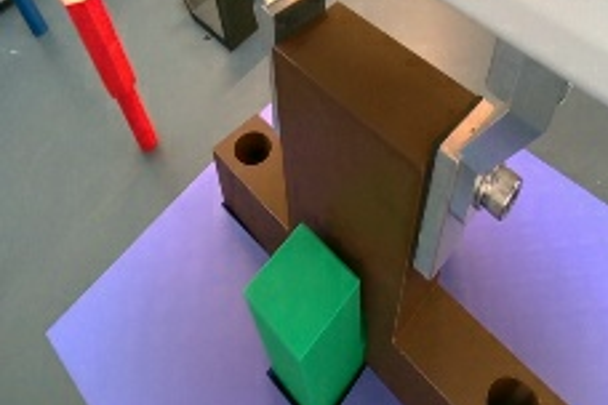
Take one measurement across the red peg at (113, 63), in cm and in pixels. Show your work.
True size: about 1.8 cm
Edges: (99, 71), (125, 58)
Apparent size = sqrt((125 - 99)^2 + (71 - 58)^2) = 29 px
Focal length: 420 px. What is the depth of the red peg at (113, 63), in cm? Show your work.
Depth = focal length * true size / apparent size = 420 * 1.8 / 29 = 26.1 cm
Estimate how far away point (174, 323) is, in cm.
20.7
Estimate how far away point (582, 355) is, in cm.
18.7
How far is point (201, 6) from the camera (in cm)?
39.6
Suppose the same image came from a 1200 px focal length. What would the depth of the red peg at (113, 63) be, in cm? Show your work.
Depth = focal length * true size / apparent size = 1200 * 1.8 / 29 = 74.5 cm
